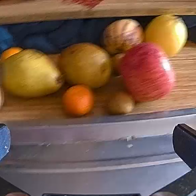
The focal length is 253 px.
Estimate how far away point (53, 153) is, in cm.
23.3
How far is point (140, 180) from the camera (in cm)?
20.8
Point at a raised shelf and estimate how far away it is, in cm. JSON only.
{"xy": [156, 1], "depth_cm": 32.4}
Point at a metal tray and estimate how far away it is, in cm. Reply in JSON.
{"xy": [105, 156], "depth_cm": 22.9}
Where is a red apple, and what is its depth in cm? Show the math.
Position in the image: (146, 70)
Opposite edges: (134, 46), (158, 99)
Apparent size = sqrt((158 - 134)**2 + (99 - 46)**2) = 58 px
Actual size ~ 6.0 cm
Distance from the camera = focal length * actual size / apparent size = 253 * 6.0 / 58 = 26.2 cm
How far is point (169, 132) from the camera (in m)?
0.244
